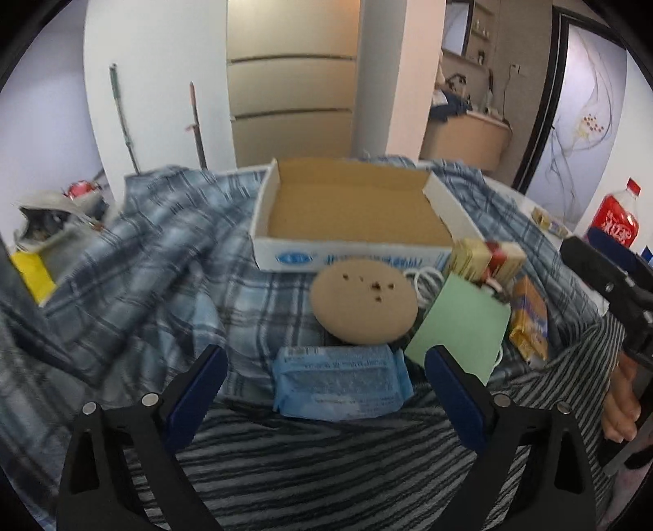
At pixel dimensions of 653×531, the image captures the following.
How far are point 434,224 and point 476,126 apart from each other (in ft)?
4.791

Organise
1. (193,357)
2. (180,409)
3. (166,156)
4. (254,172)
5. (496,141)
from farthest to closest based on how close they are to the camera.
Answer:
(496,141)
(166,156)
(254,172)
(193,357)
(180,409)

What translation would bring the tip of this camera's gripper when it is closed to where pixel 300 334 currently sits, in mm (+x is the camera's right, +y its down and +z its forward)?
(-19, 9, 55)

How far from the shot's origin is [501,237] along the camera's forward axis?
30.2 centimetres

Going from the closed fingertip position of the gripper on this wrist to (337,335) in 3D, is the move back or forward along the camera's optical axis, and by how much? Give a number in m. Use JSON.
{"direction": "forward", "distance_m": 0.034}

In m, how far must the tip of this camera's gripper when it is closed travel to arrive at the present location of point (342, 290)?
0.059

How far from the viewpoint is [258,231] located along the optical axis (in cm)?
22.5

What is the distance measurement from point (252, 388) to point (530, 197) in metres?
2.257

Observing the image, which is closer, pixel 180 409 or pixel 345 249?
pixel 180 409

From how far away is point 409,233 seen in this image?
29.1 cm

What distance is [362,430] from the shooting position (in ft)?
0.404

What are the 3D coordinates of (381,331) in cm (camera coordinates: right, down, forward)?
(3.7, 3.8, 16.3)

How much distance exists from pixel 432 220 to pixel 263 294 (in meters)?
0.241

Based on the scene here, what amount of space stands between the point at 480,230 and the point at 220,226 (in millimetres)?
353

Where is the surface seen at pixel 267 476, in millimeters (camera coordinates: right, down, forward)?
(-29, 99, 92)

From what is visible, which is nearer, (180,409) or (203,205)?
(180,409)

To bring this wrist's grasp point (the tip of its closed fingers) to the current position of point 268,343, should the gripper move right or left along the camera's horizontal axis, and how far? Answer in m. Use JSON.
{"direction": "left", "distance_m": 0.043}

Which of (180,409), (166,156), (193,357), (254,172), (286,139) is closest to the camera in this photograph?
(180,409)

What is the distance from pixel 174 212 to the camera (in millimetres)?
262

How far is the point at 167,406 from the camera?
0.061 m

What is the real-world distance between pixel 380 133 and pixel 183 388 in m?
1.447

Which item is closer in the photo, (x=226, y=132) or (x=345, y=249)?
(x=345, y=249)

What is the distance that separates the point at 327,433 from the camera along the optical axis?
0.121m

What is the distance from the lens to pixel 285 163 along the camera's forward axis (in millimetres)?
334

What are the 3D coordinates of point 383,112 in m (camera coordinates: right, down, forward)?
(0.305, -0.877, 1.123)

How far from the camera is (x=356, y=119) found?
139.1cm

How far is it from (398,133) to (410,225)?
1.127m
